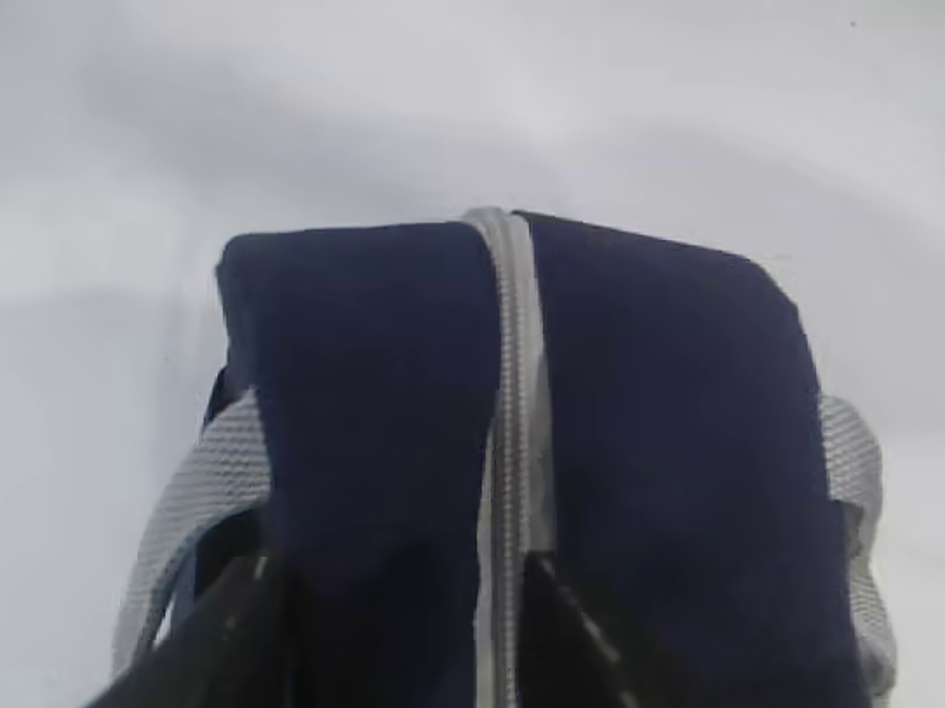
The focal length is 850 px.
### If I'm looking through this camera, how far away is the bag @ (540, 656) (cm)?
10.6

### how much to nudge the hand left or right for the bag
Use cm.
right by 1.6

